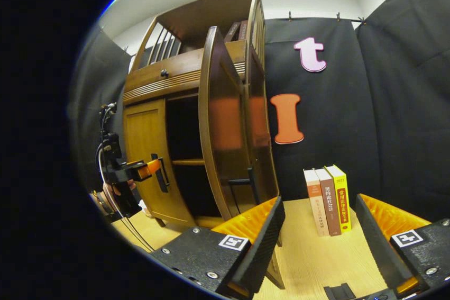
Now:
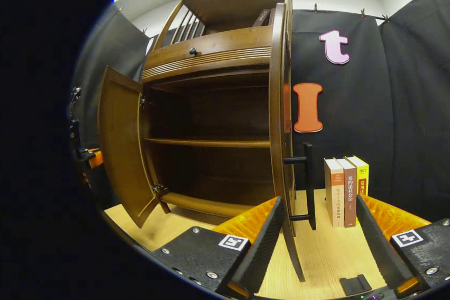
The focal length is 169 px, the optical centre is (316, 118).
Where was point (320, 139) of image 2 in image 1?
[301, 149]
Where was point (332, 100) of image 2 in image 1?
[311, 109]
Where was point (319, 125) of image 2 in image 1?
[300, 136]
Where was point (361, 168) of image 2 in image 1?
[338, 178]
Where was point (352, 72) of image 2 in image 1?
[329, 78]
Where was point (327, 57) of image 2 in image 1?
[302, 66]
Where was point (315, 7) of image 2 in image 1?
[289, 15]
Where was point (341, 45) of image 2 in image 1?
[317, 52]
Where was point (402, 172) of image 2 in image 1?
[390, 176]
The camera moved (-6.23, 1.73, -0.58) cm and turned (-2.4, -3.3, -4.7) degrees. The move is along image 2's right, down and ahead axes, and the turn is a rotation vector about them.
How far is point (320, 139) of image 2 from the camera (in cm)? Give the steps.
Match in image 1: (301, 149)
Lens distortion: small
Corrected for the turn = (301, 149) rotated by (2.4, 3.3, 4.7) degrees = (309, 141)
Parallax in x = 309 − 320 = -11 px
Pixels from centre = 309 − 316 = -7 px
Depth = (focal length × move right − pixels from centre × move ahead) / parallax = (169 × (-6.23) − (-7) × (-0.58)) / (-11) = (-1052.87 − 4.06) / (-11) = -1056.93 / (-11) = 96.1 cm
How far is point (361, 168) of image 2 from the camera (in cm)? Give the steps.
Match in image 1: (338, 178)
Lens distortion: too large to triangulate
Depth by eye ≈ 48.3 cm
